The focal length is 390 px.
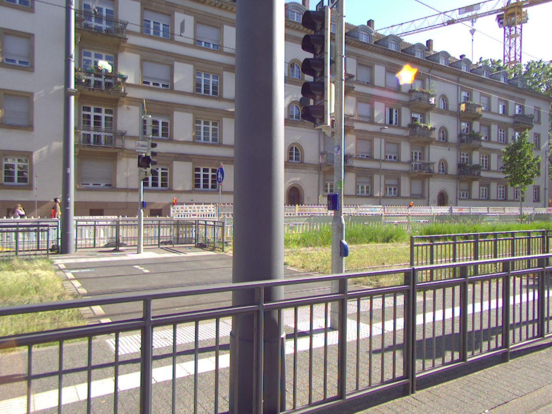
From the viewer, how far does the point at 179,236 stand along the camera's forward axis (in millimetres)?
13997

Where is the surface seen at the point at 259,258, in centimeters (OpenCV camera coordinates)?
(-46, 134, 1074)

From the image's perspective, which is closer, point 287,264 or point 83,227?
point 287,264

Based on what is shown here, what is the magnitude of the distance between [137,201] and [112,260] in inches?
597

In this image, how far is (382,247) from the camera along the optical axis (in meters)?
14.1

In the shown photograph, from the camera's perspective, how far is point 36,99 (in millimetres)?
20717

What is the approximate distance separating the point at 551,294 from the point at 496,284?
0.79m

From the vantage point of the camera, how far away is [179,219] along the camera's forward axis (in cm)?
1397

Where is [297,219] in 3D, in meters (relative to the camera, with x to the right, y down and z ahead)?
(0.89, 0.54, 17.22)

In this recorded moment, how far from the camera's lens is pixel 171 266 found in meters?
9.08

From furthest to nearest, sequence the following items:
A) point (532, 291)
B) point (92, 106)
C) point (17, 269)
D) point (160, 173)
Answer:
point (160, 173)
point (92, 106)
point (17, 269)
point (532, 291)

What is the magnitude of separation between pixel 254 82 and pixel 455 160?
147 feet

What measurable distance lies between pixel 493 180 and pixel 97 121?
43.2 meters

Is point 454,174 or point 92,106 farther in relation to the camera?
point 454,174

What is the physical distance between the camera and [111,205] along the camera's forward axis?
911 inches

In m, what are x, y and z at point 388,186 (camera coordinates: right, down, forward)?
(10.45, -1.83, 37.87)

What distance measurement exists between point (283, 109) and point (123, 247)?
36.6ft

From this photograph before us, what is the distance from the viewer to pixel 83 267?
872 centimetres

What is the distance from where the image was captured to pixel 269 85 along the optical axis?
2512mm

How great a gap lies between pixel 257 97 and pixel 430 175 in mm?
41513

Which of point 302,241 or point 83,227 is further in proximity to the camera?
point 302,241

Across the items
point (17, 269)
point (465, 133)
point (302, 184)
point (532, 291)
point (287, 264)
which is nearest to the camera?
point (532, 291)

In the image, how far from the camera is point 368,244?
49.8ft
